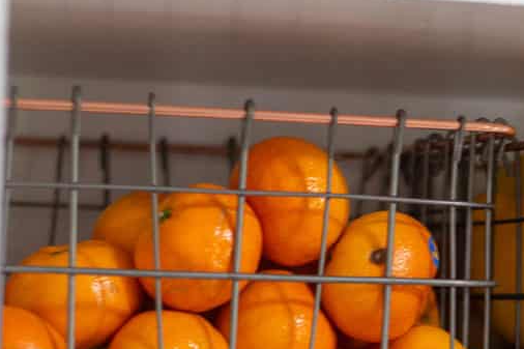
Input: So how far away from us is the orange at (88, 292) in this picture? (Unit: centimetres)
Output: approximately 85 centimetres
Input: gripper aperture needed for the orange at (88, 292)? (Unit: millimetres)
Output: approximately 64 millimetres
